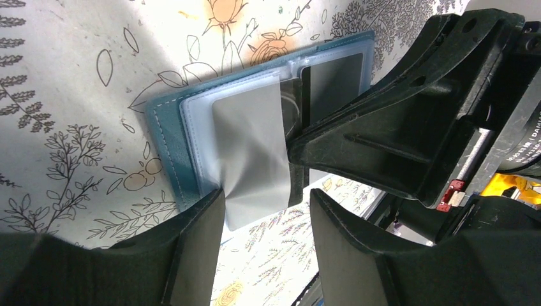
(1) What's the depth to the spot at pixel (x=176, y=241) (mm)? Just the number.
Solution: 76
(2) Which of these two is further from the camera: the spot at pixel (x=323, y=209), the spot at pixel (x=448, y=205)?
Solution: spot at pixel (x=448, y=205)
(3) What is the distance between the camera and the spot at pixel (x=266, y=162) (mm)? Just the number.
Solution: 160
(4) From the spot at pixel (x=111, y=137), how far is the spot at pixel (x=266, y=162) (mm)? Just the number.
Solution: 81
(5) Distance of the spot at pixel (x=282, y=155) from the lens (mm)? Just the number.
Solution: 166
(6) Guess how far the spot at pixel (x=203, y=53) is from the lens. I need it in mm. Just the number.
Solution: 118
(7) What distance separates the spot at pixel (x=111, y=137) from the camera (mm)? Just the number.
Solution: 107
